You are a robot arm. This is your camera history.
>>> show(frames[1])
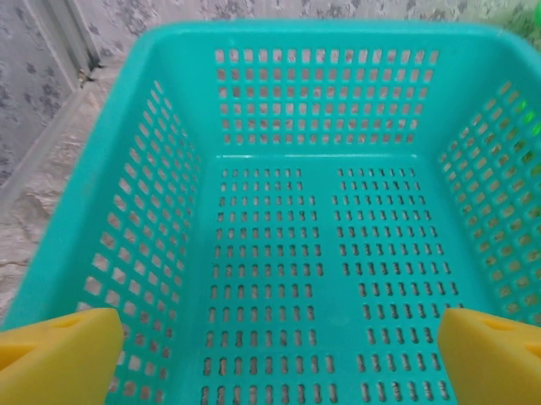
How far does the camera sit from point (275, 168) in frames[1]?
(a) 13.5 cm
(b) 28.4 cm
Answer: (b)
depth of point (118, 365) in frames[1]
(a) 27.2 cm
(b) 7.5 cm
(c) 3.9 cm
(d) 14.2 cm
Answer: (d)
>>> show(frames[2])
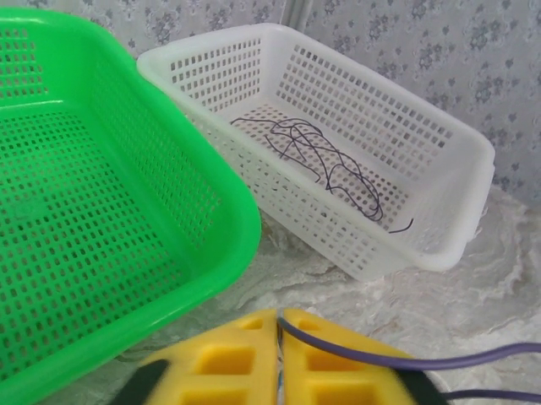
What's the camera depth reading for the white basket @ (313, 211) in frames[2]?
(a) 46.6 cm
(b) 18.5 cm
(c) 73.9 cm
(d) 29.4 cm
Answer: (d)
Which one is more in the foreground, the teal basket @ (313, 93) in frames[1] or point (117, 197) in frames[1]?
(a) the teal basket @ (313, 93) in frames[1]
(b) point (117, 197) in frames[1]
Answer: (b)
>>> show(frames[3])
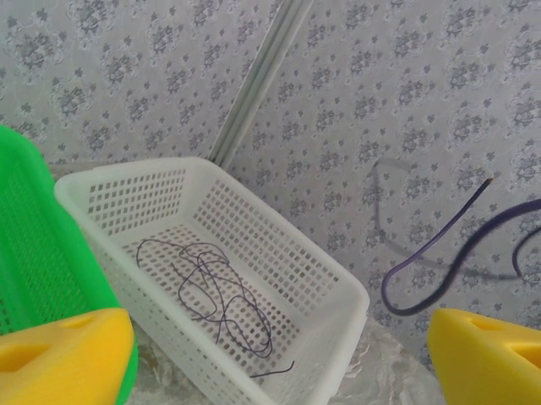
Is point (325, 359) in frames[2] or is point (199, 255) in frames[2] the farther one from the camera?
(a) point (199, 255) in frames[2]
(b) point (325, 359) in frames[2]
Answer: (a)
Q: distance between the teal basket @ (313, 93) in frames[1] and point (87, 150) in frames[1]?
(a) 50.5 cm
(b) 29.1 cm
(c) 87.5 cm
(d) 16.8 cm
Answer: (d)
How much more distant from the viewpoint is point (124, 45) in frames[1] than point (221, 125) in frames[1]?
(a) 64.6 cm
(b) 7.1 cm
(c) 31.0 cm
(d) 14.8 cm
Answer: (d)
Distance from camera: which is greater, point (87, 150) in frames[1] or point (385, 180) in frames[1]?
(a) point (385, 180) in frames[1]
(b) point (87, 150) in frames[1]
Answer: (a)
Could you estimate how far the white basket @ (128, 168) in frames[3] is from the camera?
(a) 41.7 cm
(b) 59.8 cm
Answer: (a)
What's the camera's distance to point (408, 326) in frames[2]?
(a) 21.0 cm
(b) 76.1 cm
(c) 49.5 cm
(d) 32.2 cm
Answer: (d)
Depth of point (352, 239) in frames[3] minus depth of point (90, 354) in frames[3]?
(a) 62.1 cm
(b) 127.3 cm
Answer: (a)
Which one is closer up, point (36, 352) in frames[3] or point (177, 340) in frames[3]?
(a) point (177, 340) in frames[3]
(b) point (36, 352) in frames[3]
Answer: (b)
